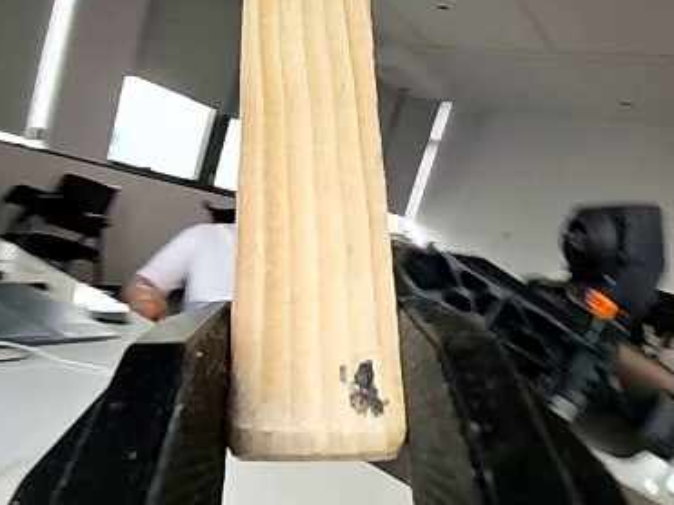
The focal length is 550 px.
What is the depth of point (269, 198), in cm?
10.3
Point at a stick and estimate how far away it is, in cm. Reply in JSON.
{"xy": [315, 329], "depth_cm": 9.3}
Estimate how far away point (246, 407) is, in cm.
8.9
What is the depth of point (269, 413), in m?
0.09
